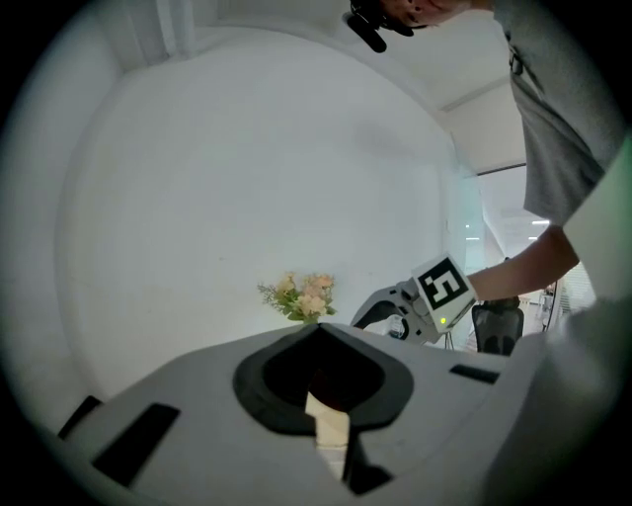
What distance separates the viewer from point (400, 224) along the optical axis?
25.96 inches

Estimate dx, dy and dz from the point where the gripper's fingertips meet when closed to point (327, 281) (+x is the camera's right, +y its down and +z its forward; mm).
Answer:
(20, 23, 267)

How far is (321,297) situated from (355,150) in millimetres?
608

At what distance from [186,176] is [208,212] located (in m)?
0.154

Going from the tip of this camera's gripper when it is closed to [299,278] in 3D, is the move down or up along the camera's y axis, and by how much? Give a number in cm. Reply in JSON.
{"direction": "down", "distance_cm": 3.7}

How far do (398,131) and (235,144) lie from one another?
863 millimetres

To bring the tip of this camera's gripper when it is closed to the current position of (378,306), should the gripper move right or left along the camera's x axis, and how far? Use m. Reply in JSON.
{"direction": "right", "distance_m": 0.100}

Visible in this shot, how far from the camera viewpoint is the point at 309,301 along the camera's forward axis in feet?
1.086

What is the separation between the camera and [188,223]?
0.369 metres

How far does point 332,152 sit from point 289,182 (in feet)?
0.737

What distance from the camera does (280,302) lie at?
33.3 cm

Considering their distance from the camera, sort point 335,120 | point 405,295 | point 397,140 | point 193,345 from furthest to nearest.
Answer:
point 397,140, point 335,120, point 193,345, point 405,295

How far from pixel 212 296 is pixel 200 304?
5.0 cm

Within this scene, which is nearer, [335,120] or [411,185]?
[335,120]

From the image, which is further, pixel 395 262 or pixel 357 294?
pixel 395 262

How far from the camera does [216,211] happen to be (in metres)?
0.401

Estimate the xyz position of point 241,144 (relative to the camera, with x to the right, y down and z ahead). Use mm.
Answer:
(-255, -364, 412)

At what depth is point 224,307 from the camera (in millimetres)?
414

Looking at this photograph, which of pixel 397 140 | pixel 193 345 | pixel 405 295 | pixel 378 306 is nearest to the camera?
pixel 405 295

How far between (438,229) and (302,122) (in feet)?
3.202

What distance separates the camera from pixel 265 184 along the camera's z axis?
449 millimetres

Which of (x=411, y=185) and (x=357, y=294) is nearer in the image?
(x=357, y=294)

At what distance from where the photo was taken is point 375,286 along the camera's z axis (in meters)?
0.615

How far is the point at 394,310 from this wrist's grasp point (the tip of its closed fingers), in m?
0.173

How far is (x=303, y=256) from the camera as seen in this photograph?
50.0 cm

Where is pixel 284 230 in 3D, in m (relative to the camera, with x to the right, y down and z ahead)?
(-0.103, -0.068, 0.477)

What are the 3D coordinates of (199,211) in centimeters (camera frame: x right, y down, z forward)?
(-35.7, -12.2, 38.2)
